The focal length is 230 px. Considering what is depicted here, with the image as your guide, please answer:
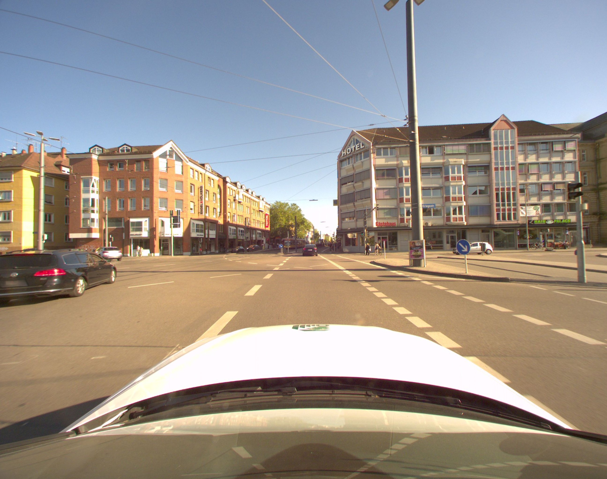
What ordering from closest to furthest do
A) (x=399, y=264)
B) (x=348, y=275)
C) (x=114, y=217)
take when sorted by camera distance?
1. (x=348, y=275)
2. (x=399, y=264)
3. (x=114, y=217)

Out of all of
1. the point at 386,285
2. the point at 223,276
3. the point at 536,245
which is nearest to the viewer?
the point at 386,285

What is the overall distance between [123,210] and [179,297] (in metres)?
41.6

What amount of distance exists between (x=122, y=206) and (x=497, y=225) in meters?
61.7

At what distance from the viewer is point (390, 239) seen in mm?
41278

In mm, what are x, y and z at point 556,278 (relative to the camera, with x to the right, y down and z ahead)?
(8587, 1392, 7844)

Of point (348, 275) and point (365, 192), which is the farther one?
point (365, 192)

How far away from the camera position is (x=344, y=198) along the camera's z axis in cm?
3839

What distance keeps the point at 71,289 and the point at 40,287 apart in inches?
29.6

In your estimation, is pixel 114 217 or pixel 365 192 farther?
pixel 114 217

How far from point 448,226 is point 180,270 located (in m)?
34.7

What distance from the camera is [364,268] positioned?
1197cm

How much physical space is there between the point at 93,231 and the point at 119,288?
40264 mm

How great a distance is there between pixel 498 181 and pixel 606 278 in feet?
104

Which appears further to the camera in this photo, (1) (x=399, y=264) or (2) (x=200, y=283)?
(1) (x=399, y=264)

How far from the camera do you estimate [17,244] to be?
3692cm

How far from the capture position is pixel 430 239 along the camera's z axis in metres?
39.6

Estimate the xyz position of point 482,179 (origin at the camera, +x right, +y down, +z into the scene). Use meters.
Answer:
(25.78, -8.56, 33.56)

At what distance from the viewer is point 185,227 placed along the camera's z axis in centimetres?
4038

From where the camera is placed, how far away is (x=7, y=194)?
3741 cm

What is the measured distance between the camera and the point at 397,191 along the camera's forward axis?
34.1 metres

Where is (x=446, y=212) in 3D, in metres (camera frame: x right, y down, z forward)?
(23.90, -4.43, 39.06)

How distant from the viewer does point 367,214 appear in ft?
114
